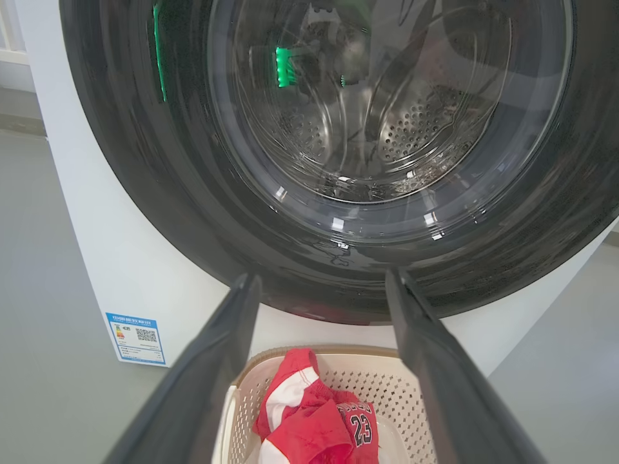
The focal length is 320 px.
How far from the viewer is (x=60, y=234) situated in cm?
68.8

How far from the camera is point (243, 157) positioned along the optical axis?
0.298 metres

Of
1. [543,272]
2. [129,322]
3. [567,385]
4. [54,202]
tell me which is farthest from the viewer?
[54,202]

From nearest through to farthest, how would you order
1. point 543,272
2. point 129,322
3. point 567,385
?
point 543,272
point 129,322
point 567,385

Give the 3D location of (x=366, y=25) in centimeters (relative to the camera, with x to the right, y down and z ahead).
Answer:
(4.5, -16.5, 24.2)

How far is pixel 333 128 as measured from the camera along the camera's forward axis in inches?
11.86

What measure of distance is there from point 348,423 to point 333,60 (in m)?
0.356

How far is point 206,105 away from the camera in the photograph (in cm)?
26.0

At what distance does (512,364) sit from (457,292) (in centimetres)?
42.5

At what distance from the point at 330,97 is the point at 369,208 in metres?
0.121

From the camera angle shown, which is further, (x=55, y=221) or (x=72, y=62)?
(x=55, y=221)

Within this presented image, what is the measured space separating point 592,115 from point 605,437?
0.605 meters

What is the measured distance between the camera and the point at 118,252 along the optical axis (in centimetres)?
35.0

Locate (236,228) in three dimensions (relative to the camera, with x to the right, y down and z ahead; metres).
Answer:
(-0.067, -0.003, 0.300)

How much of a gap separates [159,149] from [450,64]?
250 mm

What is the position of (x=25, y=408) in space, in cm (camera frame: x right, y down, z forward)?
(-37.6, 23.5, 42.7)

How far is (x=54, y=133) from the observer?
0.891ft

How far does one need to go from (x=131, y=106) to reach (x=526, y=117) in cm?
31.8

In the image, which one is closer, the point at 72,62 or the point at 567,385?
the point at 72,62

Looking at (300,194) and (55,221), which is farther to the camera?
(55,221)

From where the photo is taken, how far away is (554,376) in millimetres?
588

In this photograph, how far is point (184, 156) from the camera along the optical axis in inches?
10.44

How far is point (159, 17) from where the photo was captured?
8.25 inches
